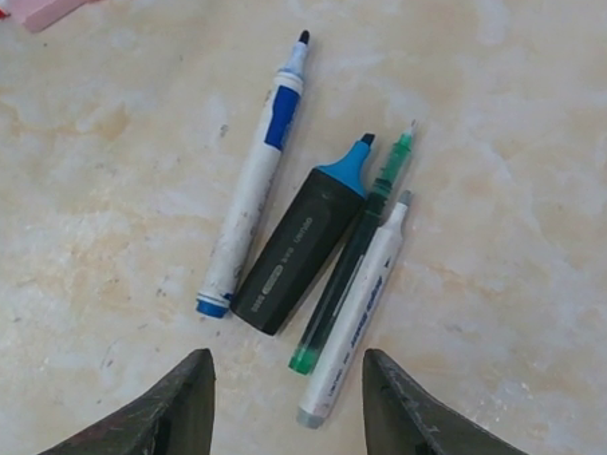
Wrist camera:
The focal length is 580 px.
Question: In which direction and by how much should the end effector translate sideways to align with the black highlighter? No need to be exact.
Answer: 14 millimetres to the right.

Question: Left or right of the claw is the white pen near (377, 265)?
Answer: Right.

Question: how far do I still have to push forward to be even with the white pen near (377, 265)
No need to be exact.
Answer: Around 87 millimetres.

Question: How far in front of the end effector tip, along its axis, is the black highlighter? No need to be exact.
Answer: Around 107 millimetres.

